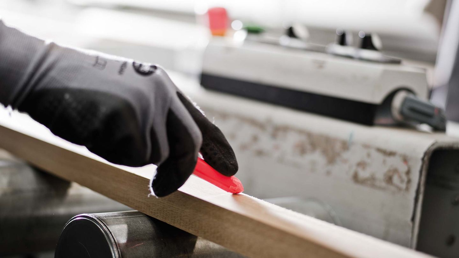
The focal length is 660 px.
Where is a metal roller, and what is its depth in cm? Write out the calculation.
Pixel: (130, 238)
Edge pixels: (61, 234), (242, 256)
Size in the image = √((242 − 61)² + (256 − 234)²) = 182 px
Actual size ≈ 14.1 cm
Distance = focal length × actual size / size in the image = 660 × 14.1 / 182 = 51.1 cm
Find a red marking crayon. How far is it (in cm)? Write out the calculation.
Pixel: (217, 177)
Edge pixels: (195, 166), (243, 190)
Size in the image = √((243 − 195)² + (190 − 166)²) = 54 px
Actual size ≈ 4.0 cm
Distance = focal length × actual size / size in the image = 660 × 4.0 / 54 = 48.9 cm
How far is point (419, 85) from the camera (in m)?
0.721
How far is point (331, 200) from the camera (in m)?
0.706
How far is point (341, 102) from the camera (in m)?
0.712
